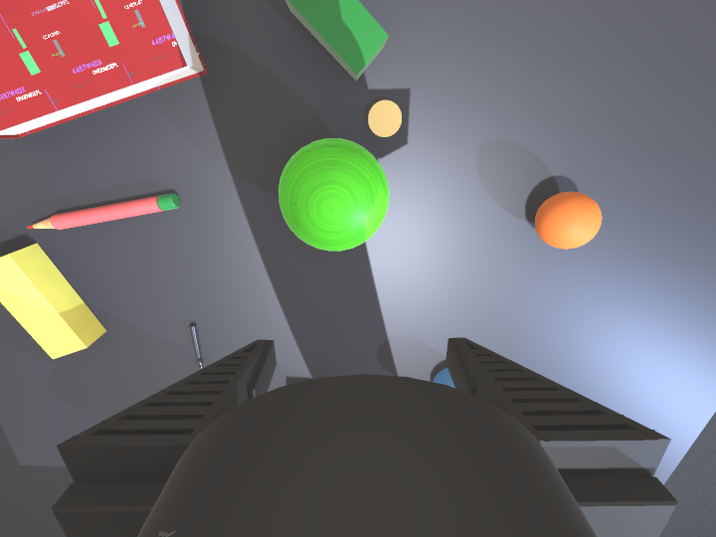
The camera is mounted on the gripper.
How long would a straight line from the marker near (109, 212) to the coin near (385, 118) be?
1) 0.108 m
2) 0.216 m
3) 0.027 m
4) 0.054 m
-> 2)
How long would a straight line from point (336, 249) to the block near (342, 31) be?
1) 0.339 m
2) 0.077 m
3) 0.207 m
4) 0.126 m
-> 4)
How long would a straight line from the ball near (333, 194) to point (550, 46) be?
1) 0.124 m
2) 0.183 m
-> 2)
